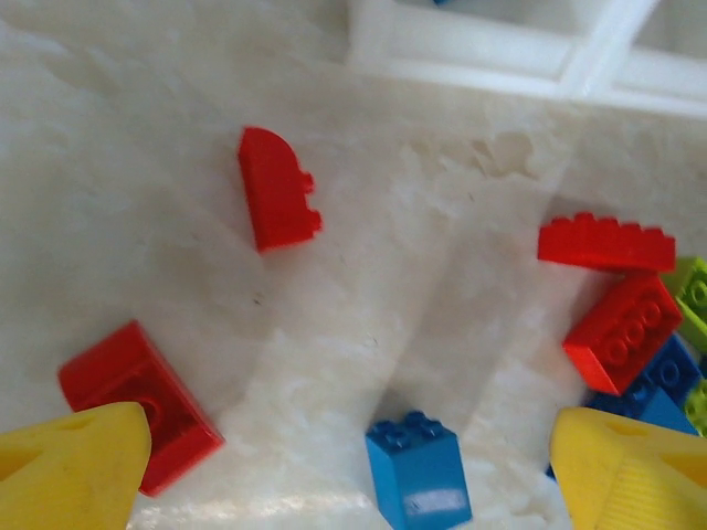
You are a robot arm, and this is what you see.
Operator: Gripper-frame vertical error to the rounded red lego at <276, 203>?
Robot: The gripper should go 2.1 centimeters up.
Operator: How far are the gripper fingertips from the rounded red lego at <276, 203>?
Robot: Approximately 9.9 centimeters.
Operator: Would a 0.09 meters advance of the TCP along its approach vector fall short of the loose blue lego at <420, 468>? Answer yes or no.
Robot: no
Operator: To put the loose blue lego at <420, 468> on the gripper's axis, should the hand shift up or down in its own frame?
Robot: The gripper should go down.
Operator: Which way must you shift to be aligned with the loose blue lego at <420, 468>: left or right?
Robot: My answer: right.
